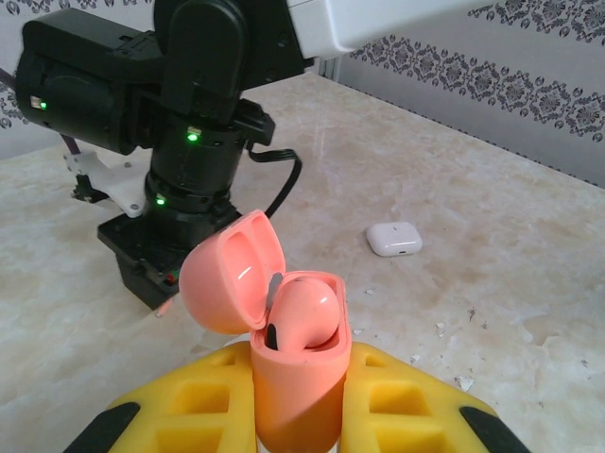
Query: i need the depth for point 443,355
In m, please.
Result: About 0.328 metres from the camera.
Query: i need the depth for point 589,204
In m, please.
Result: About 0.528 metres from the camera.
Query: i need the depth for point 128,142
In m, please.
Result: About 0.228 metres from the camera.
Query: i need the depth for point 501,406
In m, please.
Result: About 0.296 metres from the camera.
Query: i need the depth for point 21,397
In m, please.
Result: About 0.276 metres from the camera.
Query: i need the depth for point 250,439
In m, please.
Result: About 0.058 metres from the camera.
